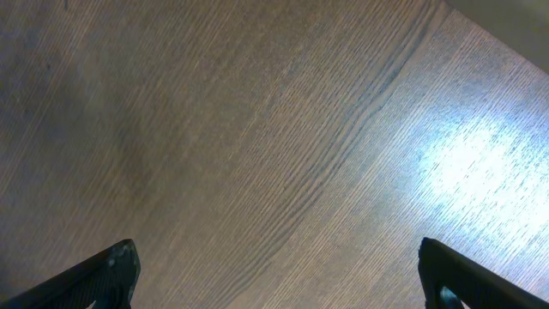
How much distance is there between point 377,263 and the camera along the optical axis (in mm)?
280

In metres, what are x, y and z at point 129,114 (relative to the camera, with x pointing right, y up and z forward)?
(-0.143, 0.039, 0.277)

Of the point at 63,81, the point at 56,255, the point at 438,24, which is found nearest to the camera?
the point at 438,24

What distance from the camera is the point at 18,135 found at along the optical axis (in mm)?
286

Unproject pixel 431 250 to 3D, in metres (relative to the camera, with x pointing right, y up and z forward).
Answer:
(0.051, -0.031, 0.088)

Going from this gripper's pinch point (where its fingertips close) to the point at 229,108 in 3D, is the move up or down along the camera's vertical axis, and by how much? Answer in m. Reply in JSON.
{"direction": "up", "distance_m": 0.078}

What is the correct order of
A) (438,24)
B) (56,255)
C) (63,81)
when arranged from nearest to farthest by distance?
(438,24) → (63,81) → (56,255)

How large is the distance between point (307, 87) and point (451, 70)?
0.133m

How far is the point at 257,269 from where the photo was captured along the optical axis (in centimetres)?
28.8

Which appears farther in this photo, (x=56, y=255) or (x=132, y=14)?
(x=56, y=255)

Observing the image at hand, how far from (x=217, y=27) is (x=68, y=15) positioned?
149 mm

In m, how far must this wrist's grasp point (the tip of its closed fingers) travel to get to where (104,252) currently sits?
0.051

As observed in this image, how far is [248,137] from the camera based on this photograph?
0.273 meters

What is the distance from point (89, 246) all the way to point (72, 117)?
138 millimetres

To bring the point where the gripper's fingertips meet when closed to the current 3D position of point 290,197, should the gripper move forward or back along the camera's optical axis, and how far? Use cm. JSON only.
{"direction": "forward", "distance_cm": 18.3}

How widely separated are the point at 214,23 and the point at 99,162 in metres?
0.181

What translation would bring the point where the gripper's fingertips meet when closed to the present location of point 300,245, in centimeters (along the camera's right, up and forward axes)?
(2.9, -5.8, 18.8)

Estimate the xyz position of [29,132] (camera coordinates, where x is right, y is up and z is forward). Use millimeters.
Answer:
(-251, 22, 285)

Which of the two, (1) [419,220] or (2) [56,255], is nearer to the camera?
(1) [419,220]

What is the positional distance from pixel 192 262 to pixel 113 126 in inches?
6.34

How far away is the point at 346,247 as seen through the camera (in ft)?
0.919

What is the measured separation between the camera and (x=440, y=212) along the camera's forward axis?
270 mm

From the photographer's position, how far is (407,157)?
26.6 cm

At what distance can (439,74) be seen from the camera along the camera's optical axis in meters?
0.256

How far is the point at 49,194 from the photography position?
0.955 ft

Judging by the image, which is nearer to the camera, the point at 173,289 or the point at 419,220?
the point at 419,220

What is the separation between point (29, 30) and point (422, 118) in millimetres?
393
